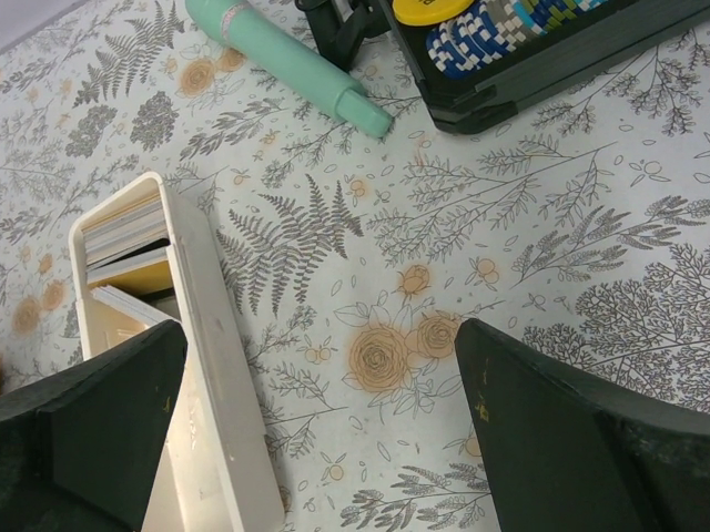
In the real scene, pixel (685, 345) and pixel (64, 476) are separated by 28.3 cm, point to point.
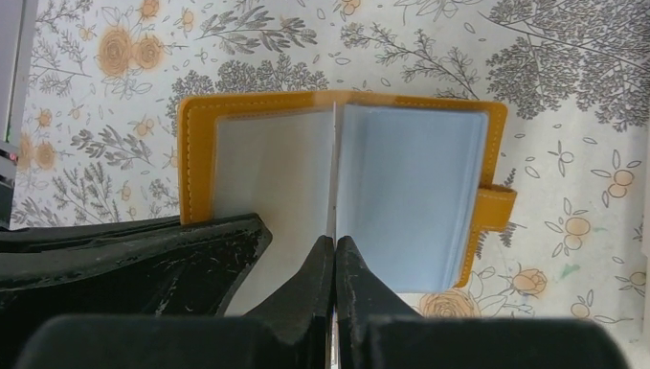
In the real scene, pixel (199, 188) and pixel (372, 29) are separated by 19.2 cm, point to point.
